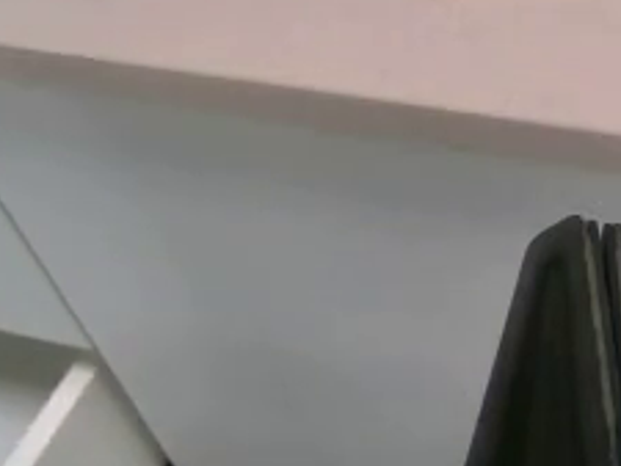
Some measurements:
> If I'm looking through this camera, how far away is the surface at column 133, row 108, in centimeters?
38.4 centimeters
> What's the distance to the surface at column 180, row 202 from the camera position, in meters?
0.427 meters
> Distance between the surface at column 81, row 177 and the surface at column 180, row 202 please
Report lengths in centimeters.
4.7 centimeters
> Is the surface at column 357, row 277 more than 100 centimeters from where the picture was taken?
no
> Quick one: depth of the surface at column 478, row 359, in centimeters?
45.1 centimeters
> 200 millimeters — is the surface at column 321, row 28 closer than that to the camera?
no
